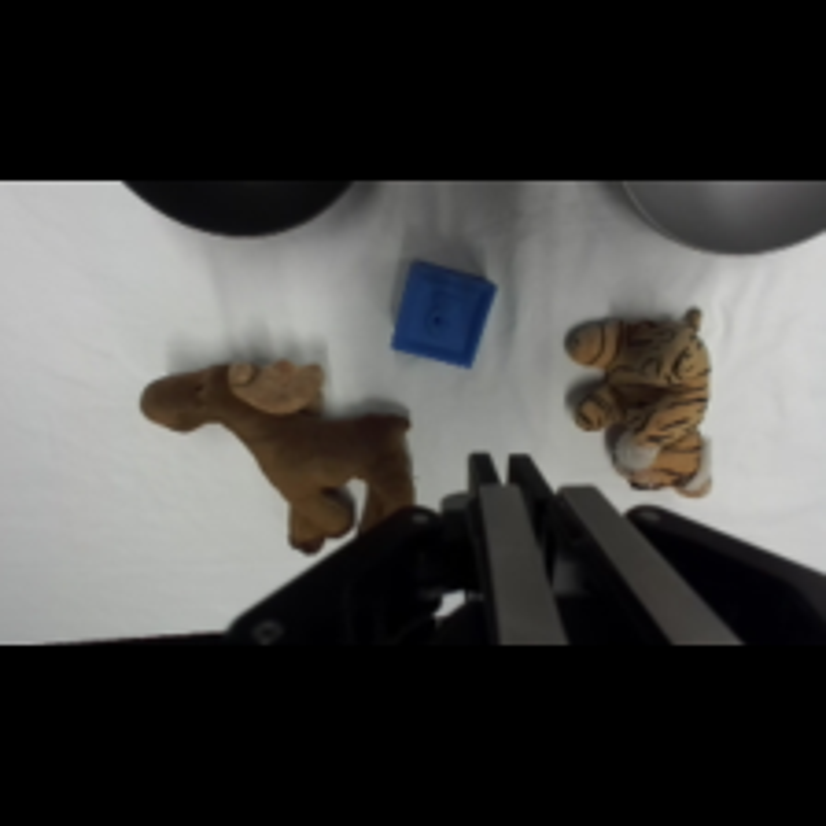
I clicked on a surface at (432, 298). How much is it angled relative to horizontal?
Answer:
4°
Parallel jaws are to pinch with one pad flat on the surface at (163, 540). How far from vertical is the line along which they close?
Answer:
0°
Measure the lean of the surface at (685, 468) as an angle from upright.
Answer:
86°
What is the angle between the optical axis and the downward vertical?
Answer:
20°
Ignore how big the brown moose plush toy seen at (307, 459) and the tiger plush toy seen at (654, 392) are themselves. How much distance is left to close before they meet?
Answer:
4.9 in
